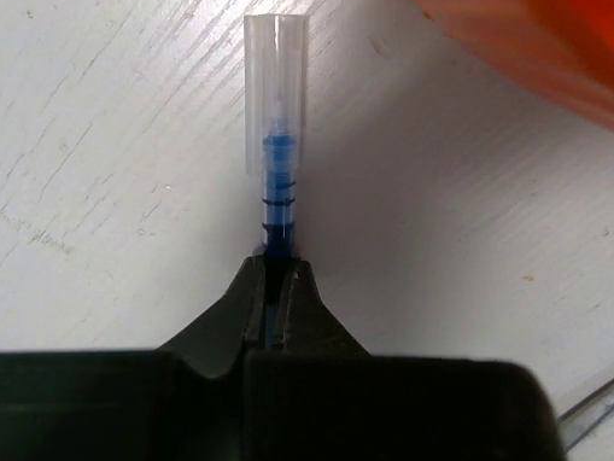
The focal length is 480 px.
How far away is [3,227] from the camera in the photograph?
0.152m

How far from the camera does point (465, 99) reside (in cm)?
12.4

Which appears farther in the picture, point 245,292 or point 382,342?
point 382,342

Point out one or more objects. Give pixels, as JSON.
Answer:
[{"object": "red-orange organizer", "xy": [500, 7]}, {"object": "clear-capped blue pen", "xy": [275, 92]}]

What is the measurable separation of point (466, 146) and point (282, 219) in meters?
0.055

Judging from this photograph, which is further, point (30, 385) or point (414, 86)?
point (414, 86)

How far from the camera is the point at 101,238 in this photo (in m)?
0.151

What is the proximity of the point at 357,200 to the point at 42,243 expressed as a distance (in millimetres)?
104

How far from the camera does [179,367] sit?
0.041 metres

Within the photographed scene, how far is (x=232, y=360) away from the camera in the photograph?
0.073 m

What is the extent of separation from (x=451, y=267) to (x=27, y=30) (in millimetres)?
138

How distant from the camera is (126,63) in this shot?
0.415 ft

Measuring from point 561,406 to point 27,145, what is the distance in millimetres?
194

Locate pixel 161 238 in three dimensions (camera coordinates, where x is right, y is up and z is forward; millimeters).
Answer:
(-46, -2, 149)

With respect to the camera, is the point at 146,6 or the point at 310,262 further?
the point at 310,262

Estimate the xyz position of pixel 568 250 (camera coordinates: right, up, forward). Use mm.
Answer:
(77, -6, 140)

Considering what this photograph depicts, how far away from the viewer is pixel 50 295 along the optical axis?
163 mm

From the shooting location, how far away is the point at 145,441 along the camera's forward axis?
0.117 feet
